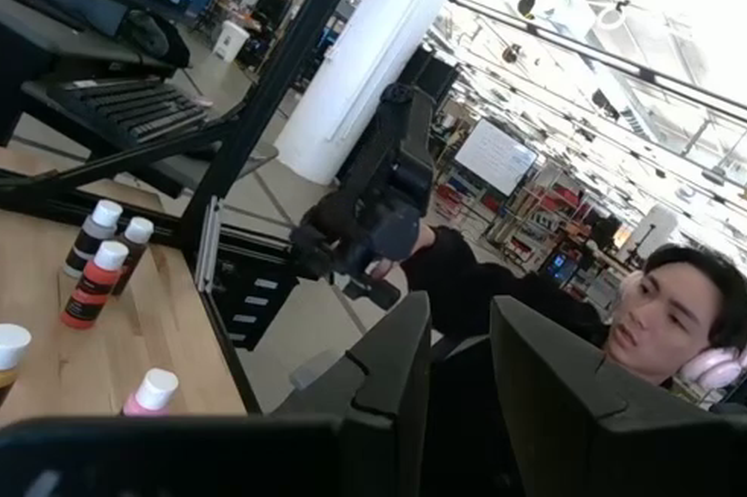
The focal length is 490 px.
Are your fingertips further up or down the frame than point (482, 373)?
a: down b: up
b: up
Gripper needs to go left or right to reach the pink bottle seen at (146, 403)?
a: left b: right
a: left
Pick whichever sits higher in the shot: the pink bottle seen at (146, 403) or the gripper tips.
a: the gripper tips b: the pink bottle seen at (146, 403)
a: the gripper tips
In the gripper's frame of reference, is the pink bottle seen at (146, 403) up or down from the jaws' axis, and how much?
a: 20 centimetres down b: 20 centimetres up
a: 20 centimetres down
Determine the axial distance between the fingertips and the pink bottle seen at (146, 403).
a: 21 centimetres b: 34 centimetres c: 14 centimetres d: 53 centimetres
a: 21 centimetres
